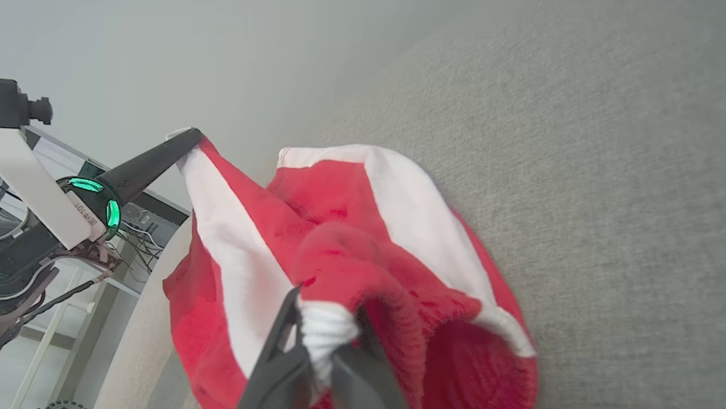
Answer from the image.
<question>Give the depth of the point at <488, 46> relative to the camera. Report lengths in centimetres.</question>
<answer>~28.2 centimetres</answer>
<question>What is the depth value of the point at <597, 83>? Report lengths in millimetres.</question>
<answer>~197 millimetres</answer>
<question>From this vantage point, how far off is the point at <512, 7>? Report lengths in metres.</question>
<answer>~0.289 metres</answer>
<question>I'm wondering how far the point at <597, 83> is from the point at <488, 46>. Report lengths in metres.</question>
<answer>~0.100 metres</answer>
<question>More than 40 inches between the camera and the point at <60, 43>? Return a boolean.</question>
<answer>false</answer>
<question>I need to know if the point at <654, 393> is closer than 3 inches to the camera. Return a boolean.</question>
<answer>false</answer>
